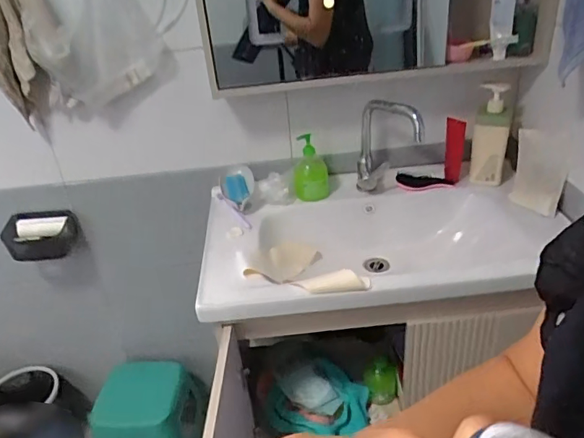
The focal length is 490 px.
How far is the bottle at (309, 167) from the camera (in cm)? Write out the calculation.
Endpoints: (308, 133), (312, 201)
True size ≈ 16.7 cm
Size in the image = √((312 - 308)² + (201 - 133)²) = 68 px
Distance = focal length · true size / size in the image = 490 · 16.7 / 68 = 120.3 cm
